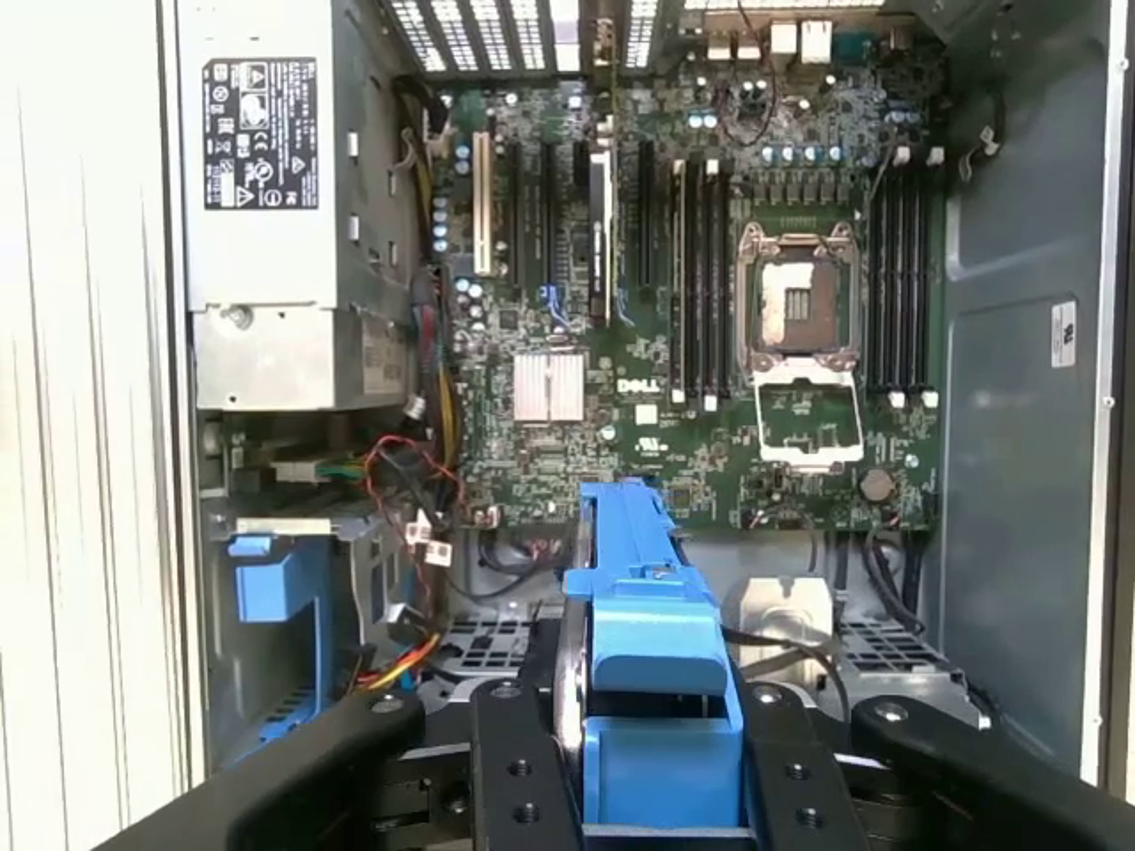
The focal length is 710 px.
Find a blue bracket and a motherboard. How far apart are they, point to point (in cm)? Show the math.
Blue bracket: pixel (657, 772), depth ~ 9.9 cm
Motherboard: pixel (692, 256), depth ~ 44.0 cm
Gap in the image plane ~ 17.3 cm
Depth gap = 44.0 - 9.9 = 34.1 cm
Total distance = sqrt(gap in the image plane**2 + depth gap**2) = sqrt(17.3**2 + 34.1**2) = 38.2 cm
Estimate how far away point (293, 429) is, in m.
0.375
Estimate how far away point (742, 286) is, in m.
0.442
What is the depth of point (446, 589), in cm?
46.4
